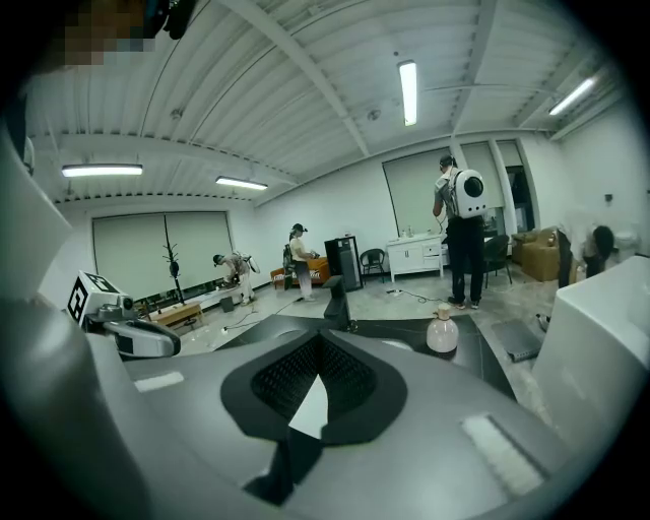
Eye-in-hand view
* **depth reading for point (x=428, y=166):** 2.63 m.
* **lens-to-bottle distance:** 0.28 m.
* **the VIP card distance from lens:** No VIP card in view.
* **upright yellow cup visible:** Nope.
